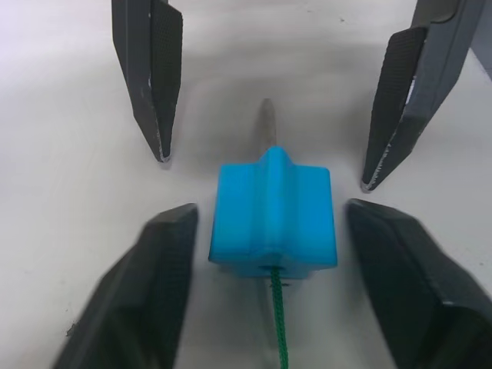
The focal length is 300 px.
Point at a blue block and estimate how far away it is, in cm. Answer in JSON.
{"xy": [274, 219], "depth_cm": 7.4}
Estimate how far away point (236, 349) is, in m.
0.082
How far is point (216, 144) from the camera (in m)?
0.115
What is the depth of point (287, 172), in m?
0.084
